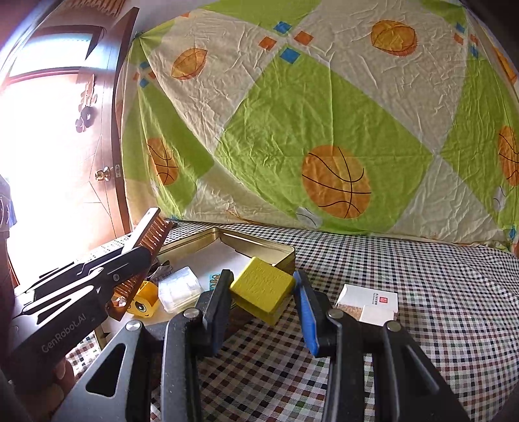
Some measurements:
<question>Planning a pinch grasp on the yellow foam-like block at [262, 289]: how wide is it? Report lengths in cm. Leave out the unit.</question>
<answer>3.0</answer>
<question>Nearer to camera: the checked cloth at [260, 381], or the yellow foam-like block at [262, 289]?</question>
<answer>yellow foam-like block</answer>
